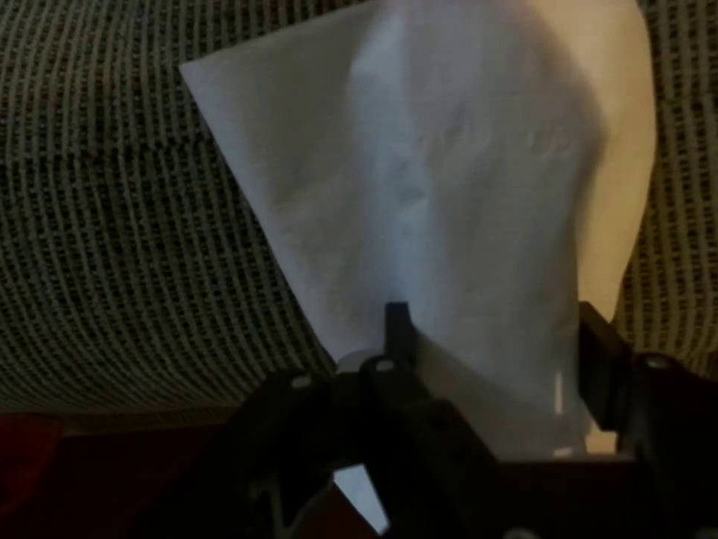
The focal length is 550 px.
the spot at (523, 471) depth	8.9 centimeters
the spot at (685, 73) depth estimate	14.5 centimeters
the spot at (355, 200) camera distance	16.5 centimeters
